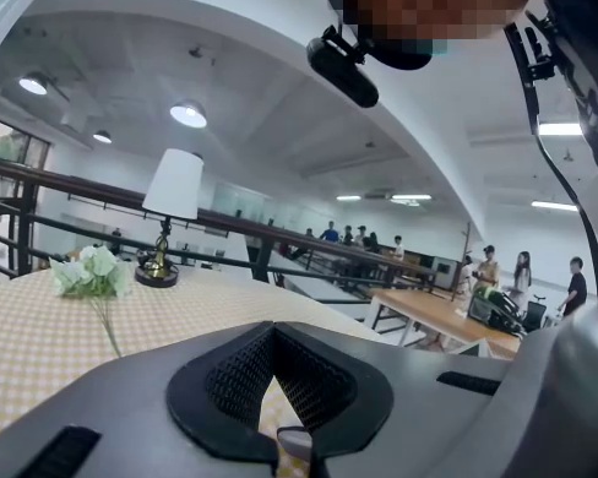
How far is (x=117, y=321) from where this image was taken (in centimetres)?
22.3

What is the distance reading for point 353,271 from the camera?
3.507 metres

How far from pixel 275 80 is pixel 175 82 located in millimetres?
1933

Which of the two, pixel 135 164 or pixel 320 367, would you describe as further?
pixel 135 164

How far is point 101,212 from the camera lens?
306.3 cm

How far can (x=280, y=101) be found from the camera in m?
2.886

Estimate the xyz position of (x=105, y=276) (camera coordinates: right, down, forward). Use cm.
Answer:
(-39.7, 8.4, 26.3)

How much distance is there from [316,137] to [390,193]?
8.790 feet

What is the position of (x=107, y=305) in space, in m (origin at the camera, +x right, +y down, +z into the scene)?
(-0.369, 0.139, 0.240)

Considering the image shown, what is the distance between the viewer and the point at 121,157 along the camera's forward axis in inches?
116.45

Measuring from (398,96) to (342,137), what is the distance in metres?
2.501

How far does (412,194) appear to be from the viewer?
16.134 ft

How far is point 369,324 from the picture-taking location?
119.3 cm

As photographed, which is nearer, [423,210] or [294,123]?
[294,123]

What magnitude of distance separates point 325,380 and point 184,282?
1.841 ft

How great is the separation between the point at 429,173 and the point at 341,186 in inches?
147.42

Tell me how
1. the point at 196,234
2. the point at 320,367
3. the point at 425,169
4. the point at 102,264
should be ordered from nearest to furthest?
the point at 320,367
the point at 102,264
the point at 425,169
the point at 196,234

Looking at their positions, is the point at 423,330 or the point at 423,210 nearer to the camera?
the point at 423,330

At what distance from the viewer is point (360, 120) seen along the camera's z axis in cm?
297.4

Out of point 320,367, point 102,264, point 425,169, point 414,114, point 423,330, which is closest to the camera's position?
point 320,367

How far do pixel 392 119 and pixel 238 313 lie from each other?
68.14 inches

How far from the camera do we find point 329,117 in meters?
3.111

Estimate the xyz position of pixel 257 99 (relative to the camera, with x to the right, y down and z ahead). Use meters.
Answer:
(-0.691, -2.619, 2.924)
